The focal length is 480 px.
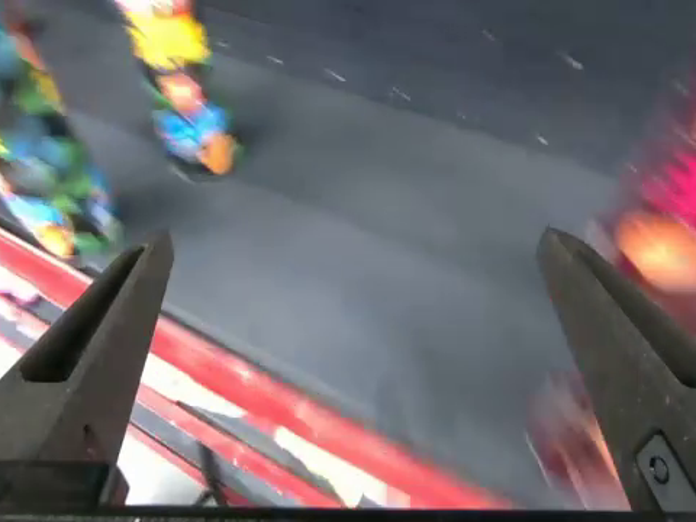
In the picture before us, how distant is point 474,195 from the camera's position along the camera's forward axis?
1.313 ft

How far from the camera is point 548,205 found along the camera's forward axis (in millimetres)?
396

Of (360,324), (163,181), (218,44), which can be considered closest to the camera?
(360,324)

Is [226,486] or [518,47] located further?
[226,486]

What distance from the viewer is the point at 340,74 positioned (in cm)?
47.3

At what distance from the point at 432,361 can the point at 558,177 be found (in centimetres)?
21.3

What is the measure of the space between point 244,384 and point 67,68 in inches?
17.34

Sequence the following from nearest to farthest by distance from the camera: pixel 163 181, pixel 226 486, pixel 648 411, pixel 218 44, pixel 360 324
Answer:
1. pixel 648 411
2. pixel 360 324
3. pixel 163 181
4. pixel 218 44
5. pixel 226 486

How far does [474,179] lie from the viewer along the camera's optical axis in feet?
1.352

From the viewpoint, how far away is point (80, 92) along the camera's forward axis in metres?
0.486

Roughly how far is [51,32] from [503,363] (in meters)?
0.631

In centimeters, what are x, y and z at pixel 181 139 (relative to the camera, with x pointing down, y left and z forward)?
(-9.3, 12.9, 35.8)

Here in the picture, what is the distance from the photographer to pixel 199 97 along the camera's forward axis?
1.108 feet

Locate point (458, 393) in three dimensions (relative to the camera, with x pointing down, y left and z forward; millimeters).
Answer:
(82, -67, 297)

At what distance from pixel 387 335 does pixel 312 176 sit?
16.2cm

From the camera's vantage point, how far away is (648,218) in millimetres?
267

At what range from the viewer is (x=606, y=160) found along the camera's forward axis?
0.417 m

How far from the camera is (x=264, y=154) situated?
0.424 metres

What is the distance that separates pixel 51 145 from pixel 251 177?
164 millimetres

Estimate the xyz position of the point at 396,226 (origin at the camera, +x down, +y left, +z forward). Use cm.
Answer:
(-2.6, -3.7, 37.7)

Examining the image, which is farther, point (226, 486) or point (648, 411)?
point (226, 486)

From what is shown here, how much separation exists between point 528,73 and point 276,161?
22.1 cm
